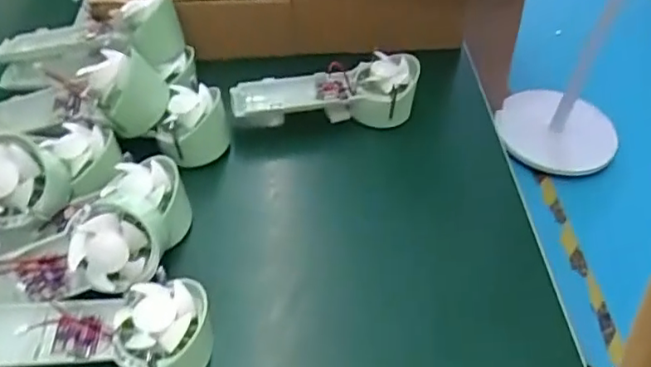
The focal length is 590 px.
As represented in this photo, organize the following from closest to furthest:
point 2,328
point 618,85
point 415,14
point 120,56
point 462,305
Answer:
1. point 2,328
2. point 120,56
3. point 462,305
4. point 415,14
5. point 618,85

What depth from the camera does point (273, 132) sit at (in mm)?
573

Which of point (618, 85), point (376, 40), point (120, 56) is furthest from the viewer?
point (618, 85)

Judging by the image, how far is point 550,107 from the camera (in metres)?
1.82

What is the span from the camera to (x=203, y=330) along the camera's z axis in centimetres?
39.4

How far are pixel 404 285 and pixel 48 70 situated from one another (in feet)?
1.20

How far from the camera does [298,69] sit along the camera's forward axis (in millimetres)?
558

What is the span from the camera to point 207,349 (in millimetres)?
395

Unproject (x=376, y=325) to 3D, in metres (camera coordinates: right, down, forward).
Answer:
(0.046, 0.128, 0.531)

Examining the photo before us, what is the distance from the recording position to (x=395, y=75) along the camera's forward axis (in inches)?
21.50

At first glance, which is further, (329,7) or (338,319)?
(329,7)

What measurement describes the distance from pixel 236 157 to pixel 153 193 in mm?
130

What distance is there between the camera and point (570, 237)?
1.51m

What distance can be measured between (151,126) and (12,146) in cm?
13.0

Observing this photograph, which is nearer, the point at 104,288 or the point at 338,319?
the point at 104,288

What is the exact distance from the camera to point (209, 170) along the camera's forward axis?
0.51m

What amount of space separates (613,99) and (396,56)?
3.835 feet

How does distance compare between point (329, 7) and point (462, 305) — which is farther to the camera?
point (329, 7)

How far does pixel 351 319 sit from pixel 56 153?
0.28 meters

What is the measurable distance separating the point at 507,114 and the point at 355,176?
1330mm

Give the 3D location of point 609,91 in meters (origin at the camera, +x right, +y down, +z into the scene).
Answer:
(0.738, -0.238, 1.513)

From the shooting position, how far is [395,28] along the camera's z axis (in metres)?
0.63

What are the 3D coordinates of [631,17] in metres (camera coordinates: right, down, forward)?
(0.672, -0.365, 1.279)
